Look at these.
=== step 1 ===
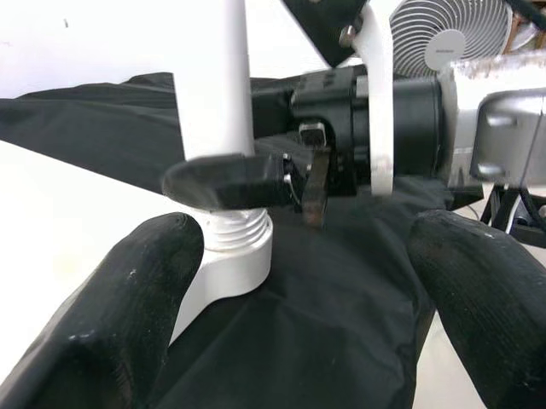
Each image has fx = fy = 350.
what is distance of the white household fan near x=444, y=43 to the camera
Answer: Approx. 59.3 cm.
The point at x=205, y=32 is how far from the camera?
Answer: Approx. 14.3 cm.
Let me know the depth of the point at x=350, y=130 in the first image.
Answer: Approx. 14.9 cm.
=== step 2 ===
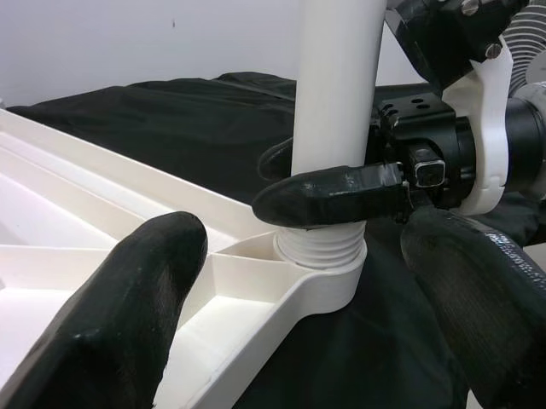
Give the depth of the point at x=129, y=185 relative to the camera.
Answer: Approx. 27.9 cm.
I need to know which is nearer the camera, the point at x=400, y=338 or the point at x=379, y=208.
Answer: The point at x=379, y=208.
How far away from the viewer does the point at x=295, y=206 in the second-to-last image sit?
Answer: Approx. 15.1 cm.
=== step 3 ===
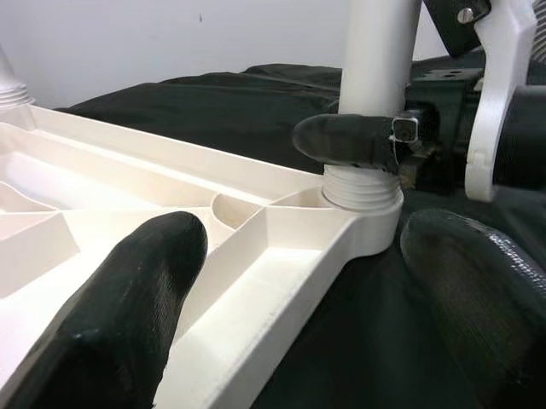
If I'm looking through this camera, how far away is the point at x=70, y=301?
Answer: Approx. 6.2 cm.
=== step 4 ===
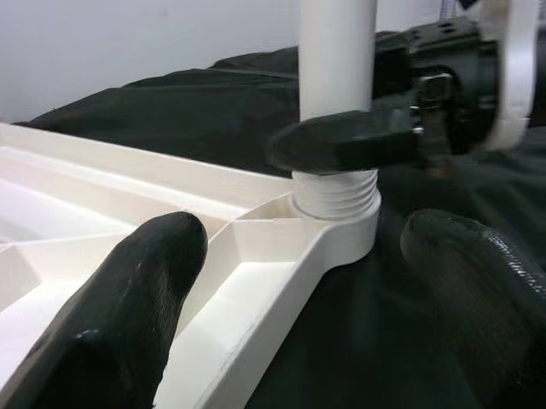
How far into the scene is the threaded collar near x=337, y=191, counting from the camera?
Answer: Approx. 18.2 cm.
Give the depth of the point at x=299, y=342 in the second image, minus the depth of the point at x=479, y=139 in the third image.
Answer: 4.3 cm.
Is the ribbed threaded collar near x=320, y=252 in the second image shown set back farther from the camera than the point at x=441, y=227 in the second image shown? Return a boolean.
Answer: True
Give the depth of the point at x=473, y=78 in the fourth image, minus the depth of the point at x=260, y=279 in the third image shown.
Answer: -6.9 cm.
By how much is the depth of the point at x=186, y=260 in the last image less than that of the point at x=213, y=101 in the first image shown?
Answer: 7.0 cm.
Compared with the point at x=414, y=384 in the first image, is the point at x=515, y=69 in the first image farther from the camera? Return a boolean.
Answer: False
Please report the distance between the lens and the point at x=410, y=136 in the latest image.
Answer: Approx. 13.5 cm.
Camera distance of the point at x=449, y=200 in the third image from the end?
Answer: Approx. 15.7 cm.
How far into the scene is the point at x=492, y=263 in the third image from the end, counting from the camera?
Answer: Approx. 6.7 cm.
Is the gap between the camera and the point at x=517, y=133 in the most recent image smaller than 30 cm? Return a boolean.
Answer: True
